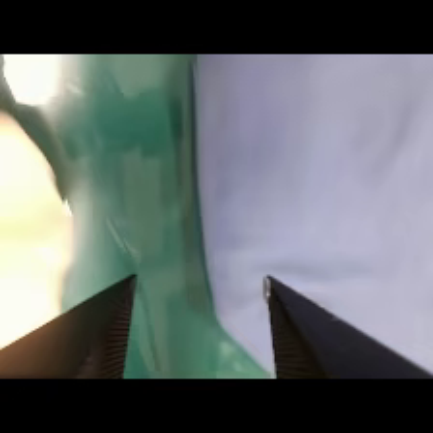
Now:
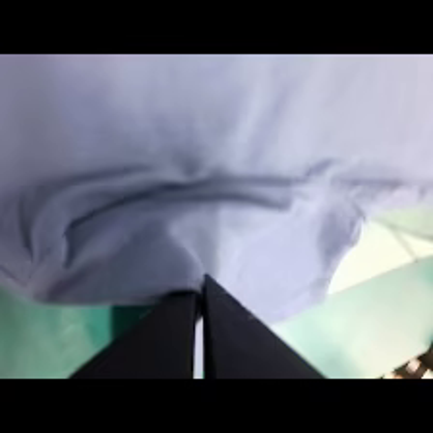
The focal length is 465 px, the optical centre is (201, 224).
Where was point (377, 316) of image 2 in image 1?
out of view
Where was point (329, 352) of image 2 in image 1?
out of view
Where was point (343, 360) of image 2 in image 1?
out of view
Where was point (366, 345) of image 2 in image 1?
out of view
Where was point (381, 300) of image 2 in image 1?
out of view
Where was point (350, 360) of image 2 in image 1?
out of view
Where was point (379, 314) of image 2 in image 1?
out of view
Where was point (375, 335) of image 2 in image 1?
out of view
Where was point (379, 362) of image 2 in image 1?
out of view
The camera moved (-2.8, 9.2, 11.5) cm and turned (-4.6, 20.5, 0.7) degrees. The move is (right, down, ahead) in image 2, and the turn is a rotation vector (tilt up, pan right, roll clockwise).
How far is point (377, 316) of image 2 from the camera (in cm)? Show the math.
Match in image 1: out of view, so can't triangulate
Depth ≈ 45.0 cm
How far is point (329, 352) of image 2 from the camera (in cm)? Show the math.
Match in image 1: out of view, so can't triangulate
Depth ≈ 42.9 cm
